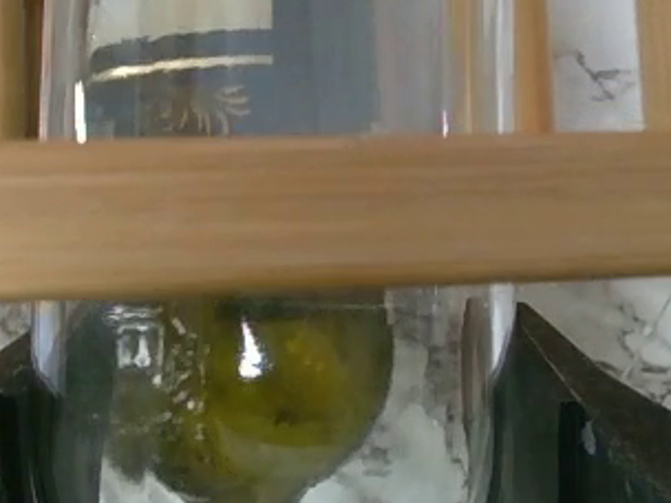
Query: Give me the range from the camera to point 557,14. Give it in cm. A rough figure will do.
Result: 26 cm
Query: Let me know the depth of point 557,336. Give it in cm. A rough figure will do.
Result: 13 cm
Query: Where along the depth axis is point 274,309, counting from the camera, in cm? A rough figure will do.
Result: 10 cm
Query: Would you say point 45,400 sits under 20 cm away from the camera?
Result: Yes
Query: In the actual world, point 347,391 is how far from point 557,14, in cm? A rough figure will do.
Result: 18 cm
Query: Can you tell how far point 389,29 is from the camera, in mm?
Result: 102 mm
